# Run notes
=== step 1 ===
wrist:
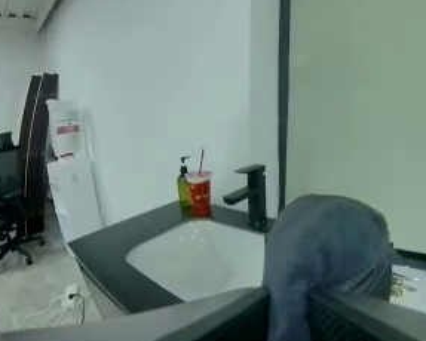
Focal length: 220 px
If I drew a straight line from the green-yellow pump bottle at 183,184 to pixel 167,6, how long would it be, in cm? 85.1
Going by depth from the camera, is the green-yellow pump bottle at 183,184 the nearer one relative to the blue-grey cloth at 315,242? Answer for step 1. No
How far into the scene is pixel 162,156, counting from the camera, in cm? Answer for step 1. 116.1
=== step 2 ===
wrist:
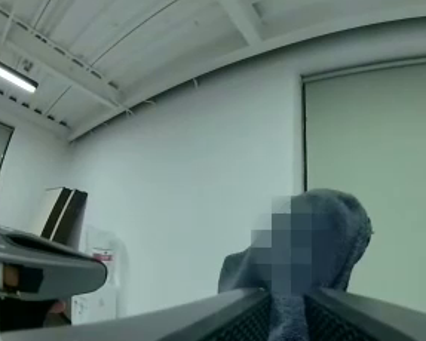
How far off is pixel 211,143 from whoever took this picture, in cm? 165.5
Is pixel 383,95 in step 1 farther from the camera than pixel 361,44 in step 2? No
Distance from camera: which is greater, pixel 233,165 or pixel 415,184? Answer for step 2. pixel 233,165
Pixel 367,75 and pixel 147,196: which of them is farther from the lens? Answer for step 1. pixel 147,196
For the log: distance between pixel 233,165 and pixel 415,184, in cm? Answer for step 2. 109.8
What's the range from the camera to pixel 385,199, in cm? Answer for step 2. 93.3
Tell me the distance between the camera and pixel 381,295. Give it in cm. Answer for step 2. 80.7
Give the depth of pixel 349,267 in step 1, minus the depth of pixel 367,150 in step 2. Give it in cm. -98.0
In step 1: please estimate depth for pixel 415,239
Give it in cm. 57.9
